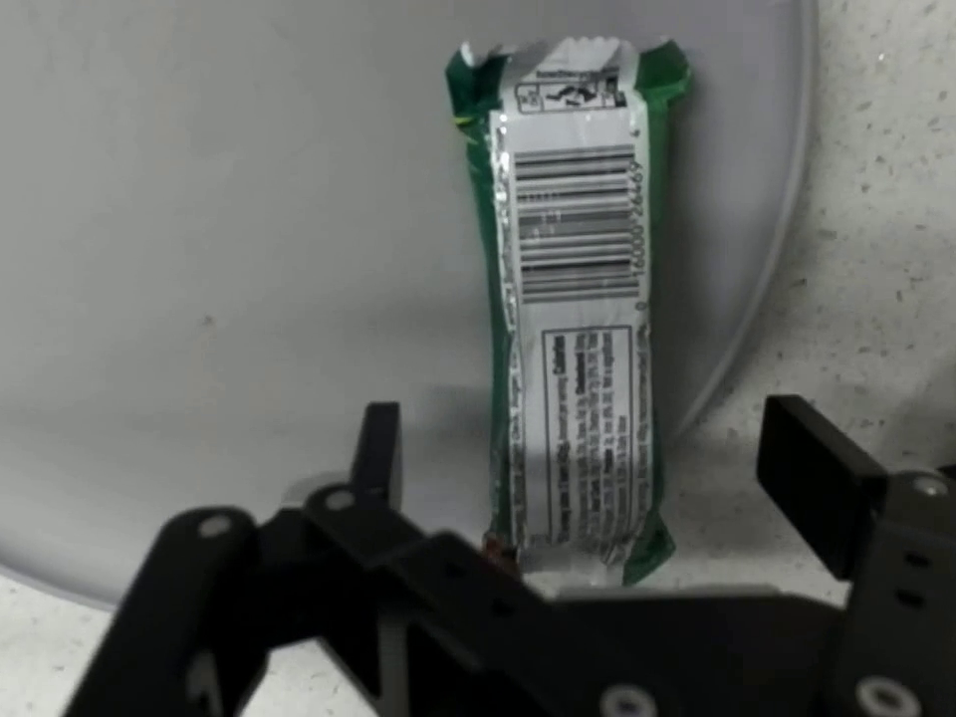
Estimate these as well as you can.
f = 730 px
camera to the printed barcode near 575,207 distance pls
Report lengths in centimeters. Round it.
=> 15 centimeters
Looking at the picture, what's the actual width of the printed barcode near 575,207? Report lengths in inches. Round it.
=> 1 inch
